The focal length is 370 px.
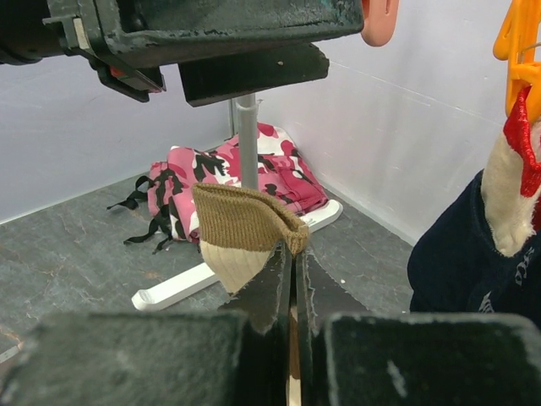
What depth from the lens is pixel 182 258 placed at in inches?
23.50

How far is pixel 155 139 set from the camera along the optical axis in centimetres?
85.5

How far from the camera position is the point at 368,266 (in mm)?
576

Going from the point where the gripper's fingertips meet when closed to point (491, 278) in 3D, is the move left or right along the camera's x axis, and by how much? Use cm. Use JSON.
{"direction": "right", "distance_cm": 10.6}

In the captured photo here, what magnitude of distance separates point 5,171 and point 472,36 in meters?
0.798

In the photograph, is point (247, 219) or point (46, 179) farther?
point (46, 179)

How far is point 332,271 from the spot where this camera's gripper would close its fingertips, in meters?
0.437

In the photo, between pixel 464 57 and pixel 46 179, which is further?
pixel 46 179

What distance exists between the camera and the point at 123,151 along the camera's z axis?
2.698ft

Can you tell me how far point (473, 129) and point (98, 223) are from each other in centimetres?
62.5

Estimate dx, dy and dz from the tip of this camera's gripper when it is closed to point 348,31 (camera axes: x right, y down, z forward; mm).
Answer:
(17, -77, -24)

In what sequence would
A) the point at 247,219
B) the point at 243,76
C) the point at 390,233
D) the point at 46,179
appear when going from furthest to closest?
1. the point at 46,179
2. the point at 390,233
3. the point at 243,76
4. the point at 247,219

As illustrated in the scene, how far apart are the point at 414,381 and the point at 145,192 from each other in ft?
2.391

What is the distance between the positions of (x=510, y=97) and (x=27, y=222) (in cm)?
74.1

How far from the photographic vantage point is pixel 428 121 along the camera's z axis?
21.05 inches

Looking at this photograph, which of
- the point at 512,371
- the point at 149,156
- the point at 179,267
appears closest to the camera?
the point at 512,371

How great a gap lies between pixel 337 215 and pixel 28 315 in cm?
48.9

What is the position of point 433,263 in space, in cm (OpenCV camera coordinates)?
(11.2, 4.2, 24.3)

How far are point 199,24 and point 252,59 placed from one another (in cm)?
8.0

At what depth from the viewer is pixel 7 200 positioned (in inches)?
28.70

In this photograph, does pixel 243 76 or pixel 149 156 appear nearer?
pixel 243 76

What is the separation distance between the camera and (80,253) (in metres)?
0.608

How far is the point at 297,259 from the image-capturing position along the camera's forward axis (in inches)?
4.60

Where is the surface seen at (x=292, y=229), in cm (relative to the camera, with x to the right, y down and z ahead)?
(0.9, 1.0, 13.5)

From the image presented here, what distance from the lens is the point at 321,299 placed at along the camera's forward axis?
0.274ft

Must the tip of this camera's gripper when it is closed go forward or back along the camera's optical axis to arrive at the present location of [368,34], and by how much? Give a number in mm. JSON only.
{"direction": "forward", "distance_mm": 19}

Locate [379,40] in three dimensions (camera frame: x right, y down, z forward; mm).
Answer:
(52, -77, 169)
